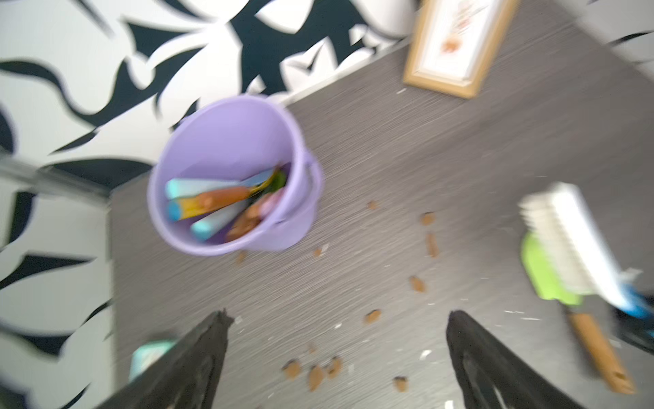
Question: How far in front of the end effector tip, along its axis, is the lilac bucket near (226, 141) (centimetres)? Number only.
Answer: 30.5

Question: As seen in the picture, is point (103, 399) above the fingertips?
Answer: no

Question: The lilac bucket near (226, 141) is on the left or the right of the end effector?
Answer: left

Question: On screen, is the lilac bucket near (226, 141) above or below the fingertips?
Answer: above

